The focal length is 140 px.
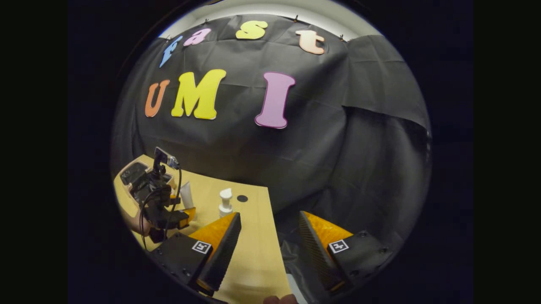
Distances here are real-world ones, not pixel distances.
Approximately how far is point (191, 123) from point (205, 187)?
42.3 centimetres

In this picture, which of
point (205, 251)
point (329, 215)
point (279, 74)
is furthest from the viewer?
point (329, 215)

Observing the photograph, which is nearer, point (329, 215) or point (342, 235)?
point (342, 235)

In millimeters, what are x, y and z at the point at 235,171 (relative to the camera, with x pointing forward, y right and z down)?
(796, -196, 45)

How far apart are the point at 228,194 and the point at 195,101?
626 mm

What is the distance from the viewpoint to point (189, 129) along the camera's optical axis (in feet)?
2.220

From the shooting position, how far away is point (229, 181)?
2.691ft

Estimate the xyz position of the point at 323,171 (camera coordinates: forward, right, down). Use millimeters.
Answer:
(831, 345, 46)

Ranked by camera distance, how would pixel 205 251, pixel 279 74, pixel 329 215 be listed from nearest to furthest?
pixel 205 251 → pixel 279 74 → pixel 329 215

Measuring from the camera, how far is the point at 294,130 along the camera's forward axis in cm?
72.5

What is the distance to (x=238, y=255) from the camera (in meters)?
0.356

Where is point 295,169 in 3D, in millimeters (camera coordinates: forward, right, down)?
(808, 157, 34)

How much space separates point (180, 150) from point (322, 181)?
92.3 centimetres

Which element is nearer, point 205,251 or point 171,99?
point 205,251

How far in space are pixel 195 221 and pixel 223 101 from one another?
0.662 meters

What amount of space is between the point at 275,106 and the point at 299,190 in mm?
593

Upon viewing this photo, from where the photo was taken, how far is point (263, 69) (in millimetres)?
578

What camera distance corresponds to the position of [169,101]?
0.604m

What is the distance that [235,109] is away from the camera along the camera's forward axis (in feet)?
2.151

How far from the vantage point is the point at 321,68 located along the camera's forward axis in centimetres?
58.7

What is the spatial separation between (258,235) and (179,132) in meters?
0.747

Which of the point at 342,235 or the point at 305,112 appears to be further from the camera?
the point at 305,112

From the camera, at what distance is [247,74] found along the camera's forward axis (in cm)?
58.7
